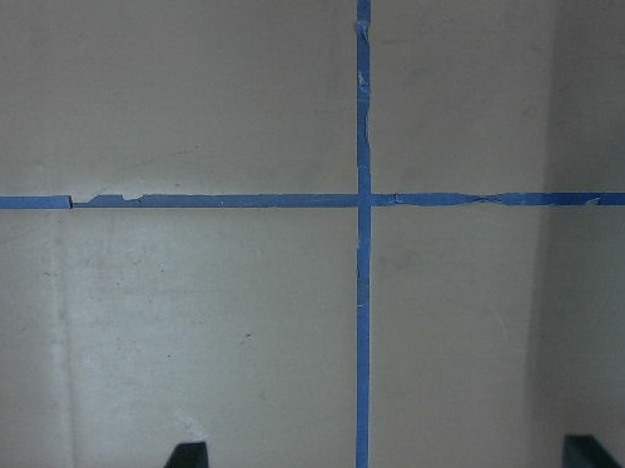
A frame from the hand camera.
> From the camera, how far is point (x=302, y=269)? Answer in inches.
18.2 inches
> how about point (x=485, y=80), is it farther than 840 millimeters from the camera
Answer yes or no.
no
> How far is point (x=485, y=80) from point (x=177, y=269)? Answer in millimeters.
280 millimeters
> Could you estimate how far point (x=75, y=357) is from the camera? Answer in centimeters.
48.4 centimeters
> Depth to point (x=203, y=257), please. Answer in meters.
0.466 meters
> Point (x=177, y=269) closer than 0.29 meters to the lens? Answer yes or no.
no
